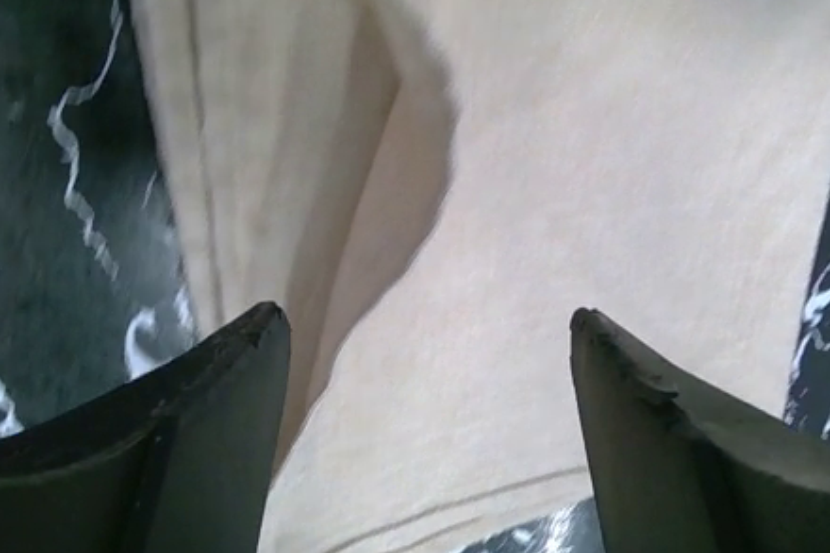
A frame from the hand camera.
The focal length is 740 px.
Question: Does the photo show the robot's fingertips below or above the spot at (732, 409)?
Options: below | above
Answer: above

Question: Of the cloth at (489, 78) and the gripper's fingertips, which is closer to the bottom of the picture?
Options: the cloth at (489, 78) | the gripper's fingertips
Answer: the gripper's fingertips

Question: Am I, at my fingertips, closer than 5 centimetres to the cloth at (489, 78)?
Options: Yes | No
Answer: No

